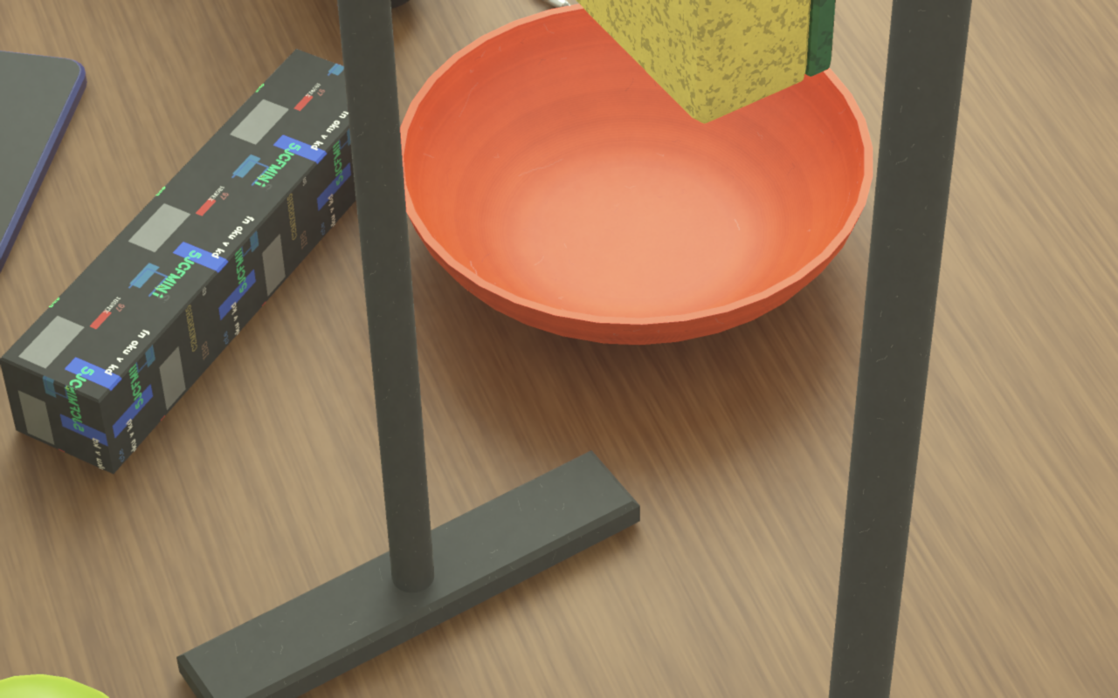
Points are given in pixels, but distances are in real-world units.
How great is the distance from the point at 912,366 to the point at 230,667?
390 mm

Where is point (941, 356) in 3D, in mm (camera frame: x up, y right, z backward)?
(-3, 137, -999)

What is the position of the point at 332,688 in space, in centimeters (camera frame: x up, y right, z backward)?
(-11.0, -7.3, -90.2)

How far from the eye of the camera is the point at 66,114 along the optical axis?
3.560ft

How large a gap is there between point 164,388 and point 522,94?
190 millimetres

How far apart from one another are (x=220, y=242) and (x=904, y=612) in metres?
0.274

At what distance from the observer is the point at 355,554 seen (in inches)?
37.03

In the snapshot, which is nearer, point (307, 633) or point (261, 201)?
point (307, 633)

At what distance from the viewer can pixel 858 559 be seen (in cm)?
60.6

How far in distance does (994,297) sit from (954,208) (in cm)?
4.8

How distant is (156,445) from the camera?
3.201 feet

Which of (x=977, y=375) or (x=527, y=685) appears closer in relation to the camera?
(x=527, y=685)

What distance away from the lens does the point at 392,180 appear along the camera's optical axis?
2.563 feet

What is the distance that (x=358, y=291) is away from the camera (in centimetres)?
102.6

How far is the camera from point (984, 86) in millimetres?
1098

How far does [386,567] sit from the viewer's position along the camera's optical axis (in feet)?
3.022

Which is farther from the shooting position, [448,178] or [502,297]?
[448,178]

